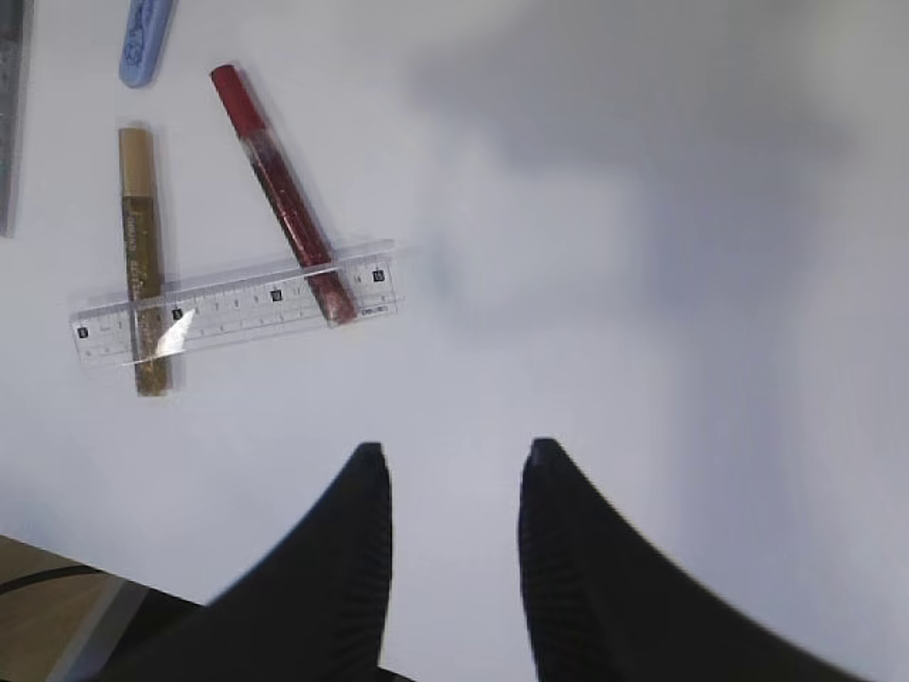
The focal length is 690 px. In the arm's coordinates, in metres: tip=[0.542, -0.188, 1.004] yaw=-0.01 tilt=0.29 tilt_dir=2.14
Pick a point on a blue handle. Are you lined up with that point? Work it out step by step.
Blue handle: at (147, 24)
Spot straight below the gripper: (513, 288)
Error right in the image: about -0.172 m
Error up in the image: about 0.120 m
Image right, in the arm's axes = (cos(yaw), sin(yaw)) = (cos(-0.01), sin(-0.01)) = (1.000, -0.010)
Image up, in the arm's axes = (-sin(yaw), cos(yaw)) = (0.010, 1.000)
Move = error right * image right + error up * image up = -0.172 * (1.000, -0.010) + 0.120 * (0.010, 1.000) = (-0.171, 0.122) m
New position = tip + move = (0.542, -0.188) + (-0.171, 0.122) = (0.371, -0.066) m
Distance to move = sqrt((-0.171)^2 + 0.122^2) = 0.210 m
Lined up (within 0.02 m)? 0.210 >= 0.02, so no
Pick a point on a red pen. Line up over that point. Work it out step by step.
Red pen: at (270, 166)
Spot straight below the gripper: (513, 288)
Error right in the image: about -0.113 m
Error up in the image: about 0.055 m
Image right, in the arm's axes = (cos(yaw), sin(yaw)) = (cos(-0.01), sin(-0.01)) = (1.000, -0.010)
Image up, in the arm's axes = (-sin(yaw), cos(yaw)) = (0.010, 1.000)
Move = error right * image right + error up * image up = -0.113 * (1.000, -0.010) + 0.055 * (0.010, 1.000) = (-0.112, 0.056) m
New position = tip + move = (0.542, -0.188) + (-0.112, 0.056) = (0.430, -0.132) m
Distance to move = sqrt((-0.112)^2 + 0.056^2) = 0.125 m
Lined up before the move (within 0.02 m)? 0.125 >= 0.02, so no
